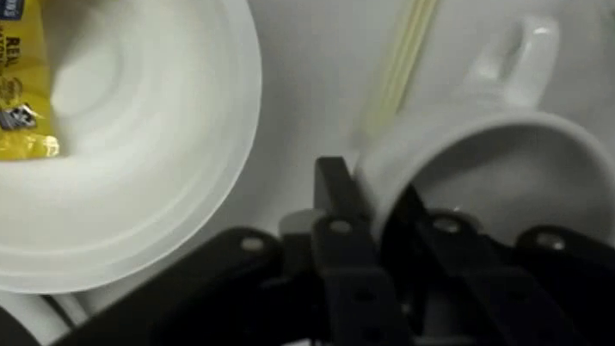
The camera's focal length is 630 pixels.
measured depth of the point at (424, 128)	6.2 in
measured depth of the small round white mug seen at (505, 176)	6.9 in
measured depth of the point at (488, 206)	7.2 in
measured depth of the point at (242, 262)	4.6 in
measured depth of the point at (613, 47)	12.2 in
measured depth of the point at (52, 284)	9.0 in
